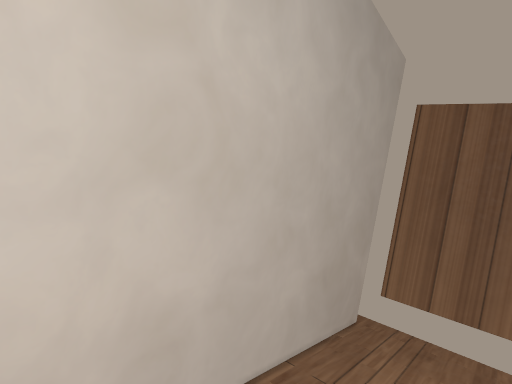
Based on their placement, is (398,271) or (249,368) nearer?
(249,368)

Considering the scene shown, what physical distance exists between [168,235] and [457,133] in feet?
10.200

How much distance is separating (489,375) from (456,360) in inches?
7.00

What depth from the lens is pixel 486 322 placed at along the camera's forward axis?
2818 mm

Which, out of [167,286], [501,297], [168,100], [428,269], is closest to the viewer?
[168,100]

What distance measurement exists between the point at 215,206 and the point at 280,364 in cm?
100.4

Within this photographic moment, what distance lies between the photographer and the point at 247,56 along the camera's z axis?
3.716 feet

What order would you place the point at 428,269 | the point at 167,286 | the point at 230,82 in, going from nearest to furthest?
1. the point at 167,286
2. the point at 230,82
3. the point at 428,269

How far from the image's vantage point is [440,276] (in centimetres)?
306.3

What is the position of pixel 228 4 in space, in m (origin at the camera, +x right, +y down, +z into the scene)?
(-0.086, -0.590, 1.032)

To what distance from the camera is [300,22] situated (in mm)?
1342

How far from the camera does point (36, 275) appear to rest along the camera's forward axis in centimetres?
72.3

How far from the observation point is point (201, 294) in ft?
3.716

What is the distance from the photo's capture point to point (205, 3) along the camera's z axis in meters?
0.964

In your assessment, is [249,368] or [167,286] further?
[249,368]

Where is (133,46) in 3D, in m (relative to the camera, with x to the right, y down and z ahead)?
(-0.304, -0.362, 0.816)

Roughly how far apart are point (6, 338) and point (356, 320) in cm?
226.1

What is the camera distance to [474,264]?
291.4cm

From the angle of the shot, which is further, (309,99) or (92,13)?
(309,99)

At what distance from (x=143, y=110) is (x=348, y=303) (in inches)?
76.65

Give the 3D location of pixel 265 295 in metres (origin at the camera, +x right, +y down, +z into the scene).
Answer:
(0.042, 0.455, 1.444)

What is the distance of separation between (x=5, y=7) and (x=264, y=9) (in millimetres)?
801

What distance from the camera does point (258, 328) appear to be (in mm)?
1440
